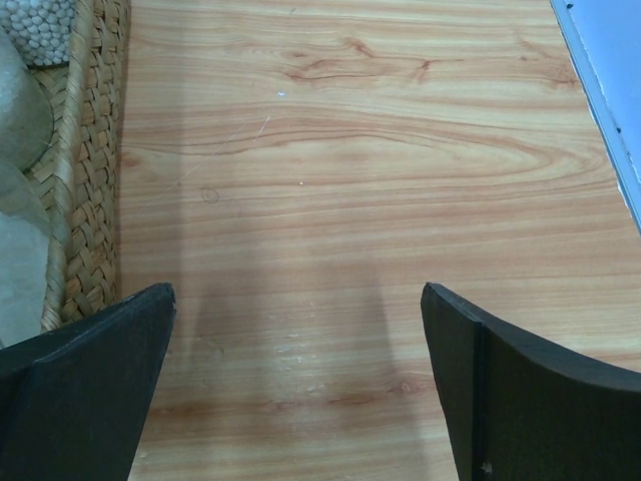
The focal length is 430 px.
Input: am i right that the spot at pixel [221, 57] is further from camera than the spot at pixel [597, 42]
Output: No
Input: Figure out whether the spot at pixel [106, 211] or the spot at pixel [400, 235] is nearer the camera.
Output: The spot at pixel [106, 211]
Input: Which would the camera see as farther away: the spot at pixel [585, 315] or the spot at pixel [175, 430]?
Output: The spot at pixel [585, 315]
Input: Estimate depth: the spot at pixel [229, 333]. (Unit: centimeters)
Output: Approximately 18.0 cm
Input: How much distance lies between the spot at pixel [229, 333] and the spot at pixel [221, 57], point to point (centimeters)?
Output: Approximately 14.6 cm
